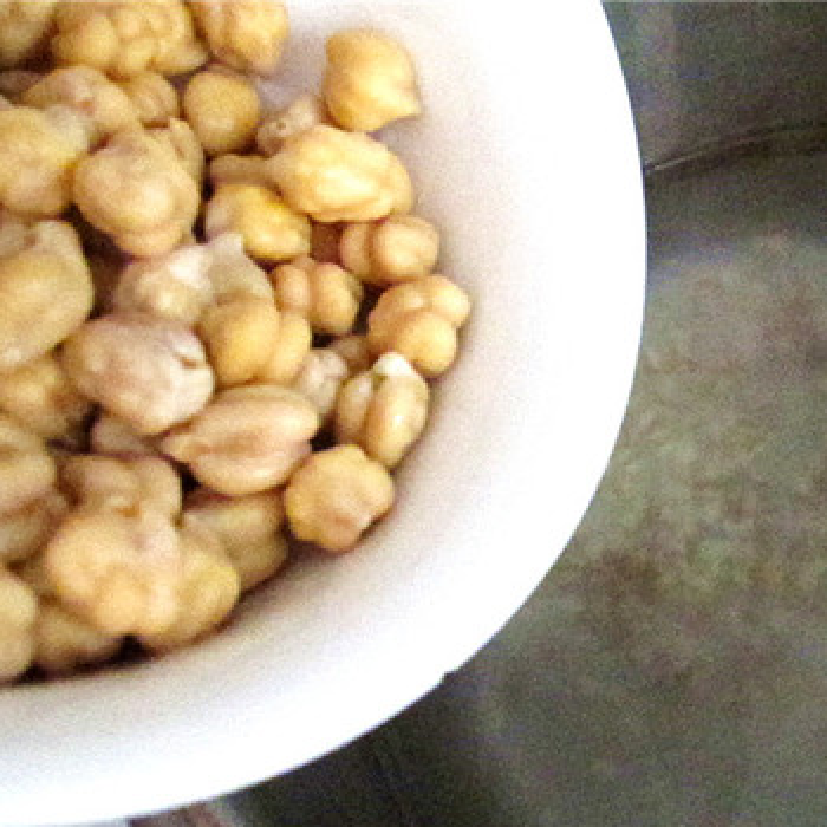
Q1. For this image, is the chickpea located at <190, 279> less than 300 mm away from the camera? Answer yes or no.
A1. yes

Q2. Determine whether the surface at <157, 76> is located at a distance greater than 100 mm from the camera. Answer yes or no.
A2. yes

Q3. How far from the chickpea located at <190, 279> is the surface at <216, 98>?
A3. It's about 25 mm.

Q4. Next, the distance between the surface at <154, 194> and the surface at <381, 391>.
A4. About 28 mm, straight-line.

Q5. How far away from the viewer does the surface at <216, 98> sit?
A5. It's roughly 198 mm from the lens.

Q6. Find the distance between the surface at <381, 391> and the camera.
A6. Depth: 188 mm.

